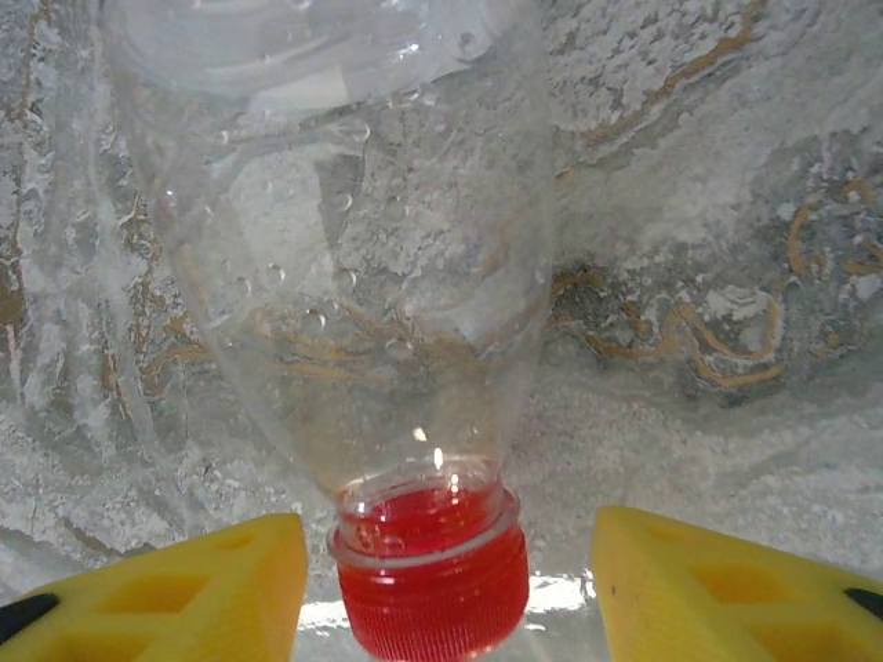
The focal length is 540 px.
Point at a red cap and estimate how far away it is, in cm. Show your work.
Location: (443, 603)
Edge pixels: (342, 594), (525, 559)
Size in pixels = sqrt((525 - 342)^2 + (594 - 559)^2) = 186 px
Physical size ≈ 3.2 cm
Depth = focal length * physical size / size in pixels = 540 * 3.2 / 186 = 9.3 cm
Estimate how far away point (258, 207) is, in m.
0.126
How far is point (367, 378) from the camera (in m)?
0.126
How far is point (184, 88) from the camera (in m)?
0.126
